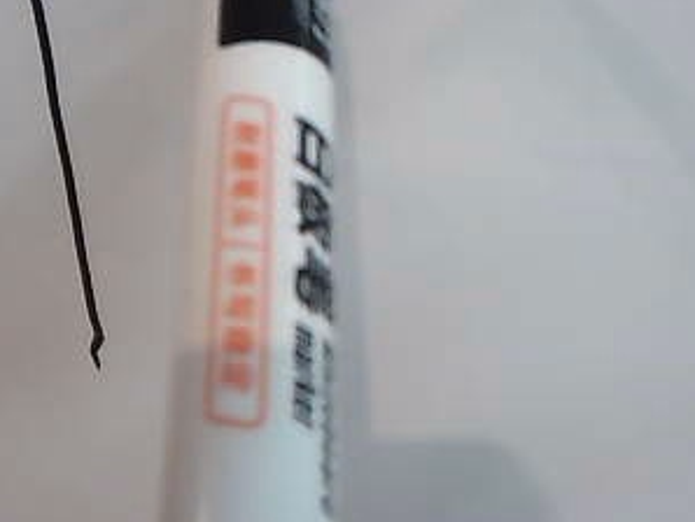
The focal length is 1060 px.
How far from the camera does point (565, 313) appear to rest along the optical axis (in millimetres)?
220

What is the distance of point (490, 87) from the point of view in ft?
0.72

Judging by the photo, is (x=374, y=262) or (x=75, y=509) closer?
(x=374, y=262)

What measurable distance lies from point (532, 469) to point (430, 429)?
2.3 cm

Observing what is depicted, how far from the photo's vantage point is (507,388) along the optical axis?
8.83 inches

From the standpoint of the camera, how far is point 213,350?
0.09m

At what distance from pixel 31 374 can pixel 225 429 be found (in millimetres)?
194

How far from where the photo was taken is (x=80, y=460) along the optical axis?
0.28 m

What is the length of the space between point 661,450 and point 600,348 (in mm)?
24

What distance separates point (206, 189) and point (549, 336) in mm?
136

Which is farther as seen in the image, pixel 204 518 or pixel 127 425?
pixel 127 425

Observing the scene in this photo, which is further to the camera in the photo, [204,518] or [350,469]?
[350,469]

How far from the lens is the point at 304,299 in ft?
0.32

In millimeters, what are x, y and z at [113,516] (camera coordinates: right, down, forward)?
(-62, 67, 288)

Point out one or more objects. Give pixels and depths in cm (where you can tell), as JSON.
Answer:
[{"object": "single thin black stroke", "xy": [52, 101]}, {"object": "white-barrelled marker pen", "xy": [264, 269], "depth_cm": 9.5}]

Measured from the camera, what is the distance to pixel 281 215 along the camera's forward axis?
99mm

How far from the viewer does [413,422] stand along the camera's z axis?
9.21 inches

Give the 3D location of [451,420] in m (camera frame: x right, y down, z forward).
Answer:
(0.022, 0.034, 0.231)
